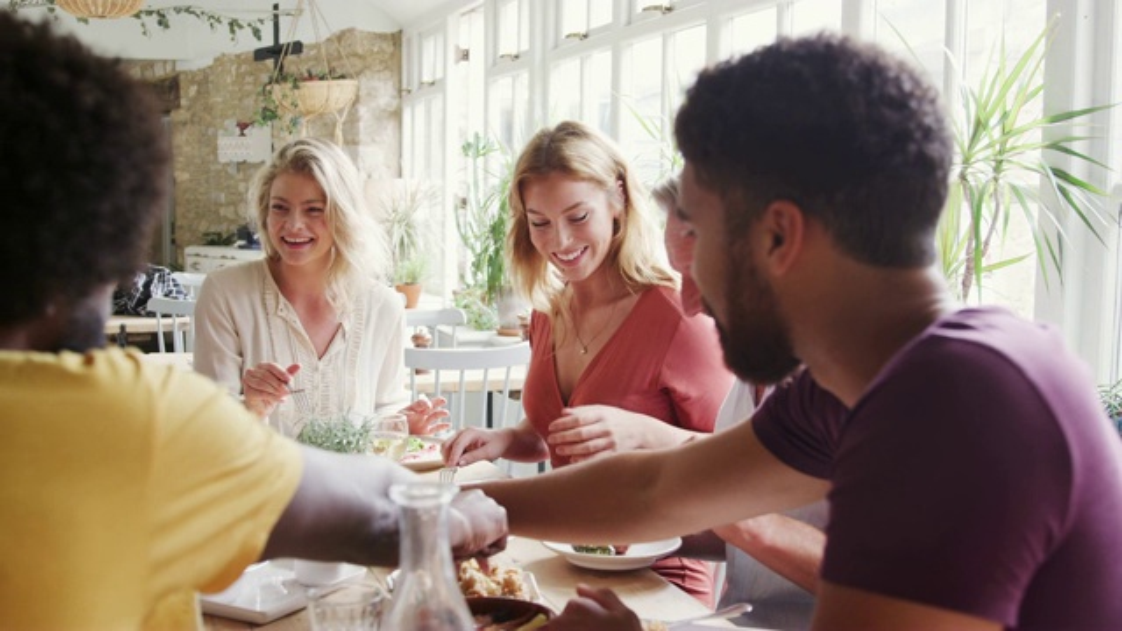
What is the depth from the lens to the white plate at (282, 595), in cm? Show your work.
Edges: (201, 609), (365, 570)
True size across the view ≈ 24.1 cm
Size in the image = √((365 - 201)² + (609 - 570)²) = 169 px
Focal length ≈ 1060 px
Distance = focal length × true size / size in the image = 1060 × 24.1 / 169 = 151.2 cm
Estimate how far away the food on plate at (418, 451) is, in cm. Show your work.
Edges: (401, 457), (441, 457)
True size across the view ≈ 8.9 cm
Size in the image = 441 - 401 = 40 px
Distance = focal length × true size / size in the image = 1060 × 8.9 / 40 = 235.8 cm
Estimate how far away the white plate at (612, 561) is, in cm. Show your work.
Edges: (546, 548), (681, 544)
True size across the view ≈ 21.2 cm
Size in the image = √((681 - 546)² + (548 - 544)²) = 135 px
Distance = focal length × true size / size in the image = 1060 × 21.2 / 135 = 166.5 cm
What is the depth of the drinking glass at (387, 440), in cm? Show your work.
Edges: (396, 413), (396, 462)
True size across the view ≈ 9.3 cm
Size in the image = 462 - 413 = 49 px
Distance = focal length × true size / size in the image = 1060 × 9.3 / 49 = 201.2 cm
